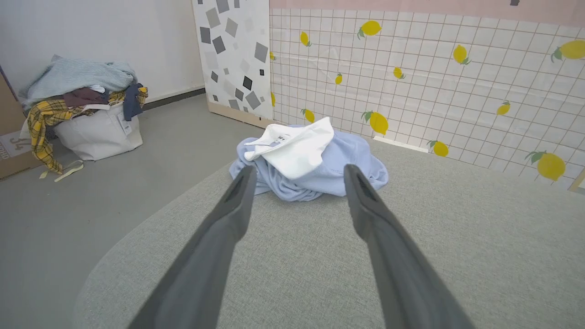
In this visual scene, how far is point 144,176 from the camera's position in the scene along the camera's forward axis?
3.274 feet

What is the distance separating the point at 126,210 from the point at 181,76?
4.102 ft

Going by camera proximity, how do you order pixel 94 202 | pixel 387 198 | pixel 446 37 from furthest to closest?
pixel 94 202, pixel 446 37, pixel 387 198

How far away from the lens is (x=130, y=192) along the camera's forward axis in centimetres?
91.0

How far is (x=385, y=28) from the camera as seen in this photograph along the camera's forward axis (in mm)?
798

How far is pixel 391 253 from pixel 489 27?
0.93m

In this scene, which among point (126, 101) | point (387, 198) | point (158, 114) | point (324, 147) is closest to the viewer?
point (324, 147)

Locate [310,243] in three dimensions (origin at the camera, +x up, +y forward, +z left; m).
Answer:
(-0.102, 0.257, -0.022)

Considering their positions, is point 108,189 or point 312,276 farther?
point 108,189

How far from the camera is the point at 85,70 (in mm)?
930

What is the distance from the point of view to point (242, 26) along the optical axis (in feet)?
3.61

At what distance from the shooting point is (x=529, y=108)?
67.8 centimetres

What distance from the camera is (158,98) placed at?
5.395 feet

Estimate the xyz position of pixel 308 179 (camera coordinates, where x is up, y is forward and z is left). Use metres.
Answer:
(-0.030, 0.287, -0.022)

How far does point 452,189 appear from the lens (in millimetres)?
340

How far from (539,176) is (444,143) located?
0.32 meters

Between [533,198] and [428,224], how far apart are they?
8.27 inches

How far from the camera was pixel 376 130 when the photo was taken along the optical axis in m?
0.99

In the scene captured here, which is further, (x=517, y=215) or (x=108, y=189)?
(x=108, y=189)

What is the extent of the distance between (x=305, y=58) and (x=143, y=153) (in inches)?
37.65

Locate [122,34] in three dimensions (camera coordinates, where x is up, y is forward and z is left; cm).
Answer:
(73.7, 131.0, 102.0)

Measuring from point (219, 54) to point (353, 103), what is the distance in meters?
0.82

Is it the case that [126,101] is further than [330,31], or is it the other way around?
[126,101]
